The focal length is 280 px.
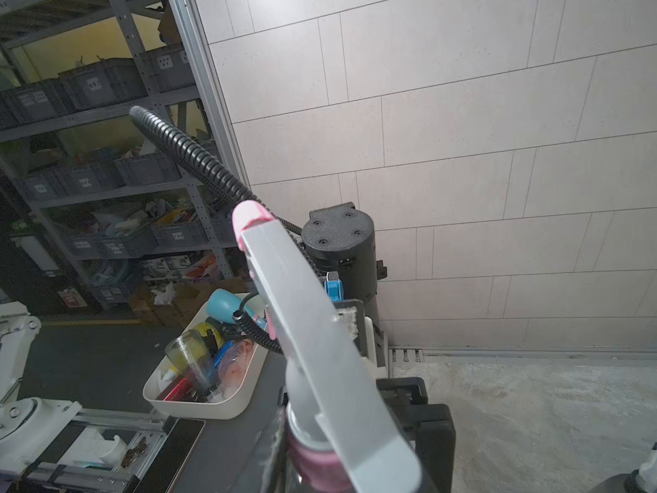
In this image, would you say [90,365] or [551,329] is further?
[90,365]

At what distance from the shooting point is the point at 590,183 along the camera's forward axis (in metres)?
0.52

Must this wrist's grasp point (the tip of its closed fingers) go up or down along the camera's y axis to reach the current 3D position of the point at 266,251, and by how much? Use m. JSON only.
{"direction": "up", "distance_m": 0.054}

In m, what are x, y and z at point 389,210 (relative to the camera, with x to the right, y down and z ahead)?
(0.136, -0.070, 0.611)

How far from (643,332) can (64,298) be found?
3.85m

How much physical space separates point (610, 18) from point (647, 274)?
47.3 centimetres

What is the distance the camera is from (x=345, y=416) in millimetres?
60

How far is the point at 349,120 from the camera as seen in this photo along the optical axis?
0.54 metres

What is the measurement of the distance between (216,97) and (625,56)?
26.52 inches

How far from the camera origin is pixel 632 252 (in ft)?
1.83

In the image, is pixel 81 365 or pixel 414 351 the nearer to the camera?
pixel 414 351

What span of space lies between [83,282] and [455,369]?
3.25m

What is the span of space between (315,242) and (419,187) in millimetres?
436

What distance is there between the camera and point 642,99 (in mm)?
450

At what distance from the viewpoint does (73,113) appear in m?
1.82

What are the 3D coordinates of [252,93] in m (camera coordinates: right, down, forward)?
(-0.146, -0.274, 0.551)

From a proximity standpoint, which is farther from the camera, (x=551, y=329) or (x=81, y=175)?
(x=81, y=175)

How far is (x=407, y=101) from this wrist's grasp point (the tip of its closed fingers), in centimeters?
53.4

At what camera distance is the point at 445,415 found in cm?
16.8

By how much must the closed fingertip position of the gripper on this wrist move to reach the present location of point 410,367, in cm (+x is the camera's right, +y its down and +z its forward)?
(20.1, 22.4, 57.5)

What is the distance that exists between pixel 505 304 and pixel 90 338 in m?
3.03

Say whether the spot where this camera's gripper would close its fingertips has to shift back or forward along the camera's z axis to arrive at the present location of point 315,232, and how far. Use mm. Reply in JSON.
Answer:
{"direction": "forward", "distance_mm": 121}

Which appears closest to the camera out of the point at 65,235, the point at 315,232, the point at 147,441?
the point at 315,232

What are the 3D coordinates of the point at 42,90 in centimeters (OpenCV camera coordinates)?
(-177.0, -89.9, 178.4)

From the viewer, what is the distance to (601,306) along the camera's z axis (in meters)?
0.62

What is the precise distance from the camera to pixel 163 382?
674mm

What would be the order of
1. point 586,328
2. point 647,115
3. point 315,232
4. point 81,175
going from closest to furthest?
point 315,232 < point 647,115 < point 586,328 < point 81,175
